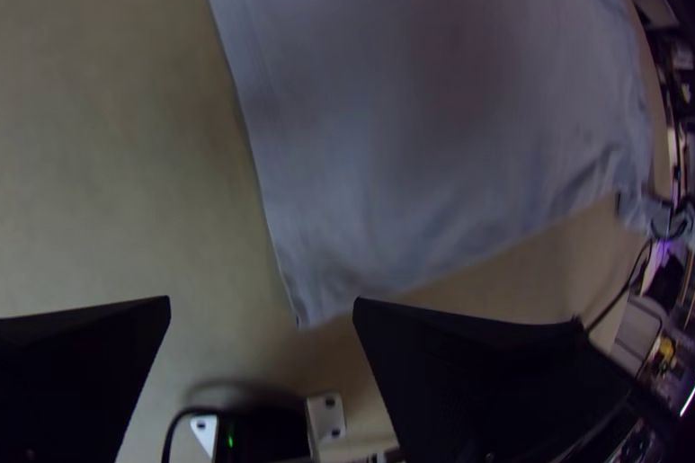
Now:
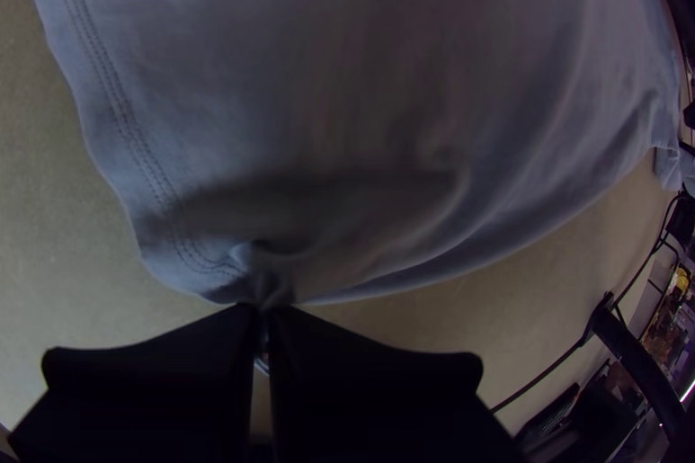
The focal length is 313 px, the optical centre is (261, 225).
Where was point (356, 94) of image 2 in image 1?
[395, 127]
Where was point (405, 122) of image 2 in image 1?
[419, 147]
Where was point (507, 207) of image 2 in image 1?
[481, 211]
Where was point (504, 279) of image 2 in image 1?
[482, 269]
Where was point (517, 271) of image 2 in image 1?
[492, 265]
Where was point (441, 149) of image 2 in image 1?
[439, 165]
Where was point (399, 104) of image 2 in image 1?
[417, 136]
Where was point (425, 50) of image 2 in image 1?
[434, 108]
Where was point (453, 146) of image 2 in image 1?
[446, 164]
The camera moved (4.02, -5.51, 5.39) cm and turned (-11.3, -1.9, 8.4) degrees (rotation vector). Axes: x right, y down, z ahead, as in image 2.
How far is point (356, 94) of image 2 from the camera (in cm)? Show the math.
Match in image 1: (395, 127)
Lens distortion: too large to triangulate
Estimated depth ≈ 8.6 cm
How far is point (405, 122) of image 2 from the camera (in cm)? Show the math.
Match in image 1: (419, 147)
Lens distortion: too large to triangulate
Estimated depth ≈ 9.0 cm
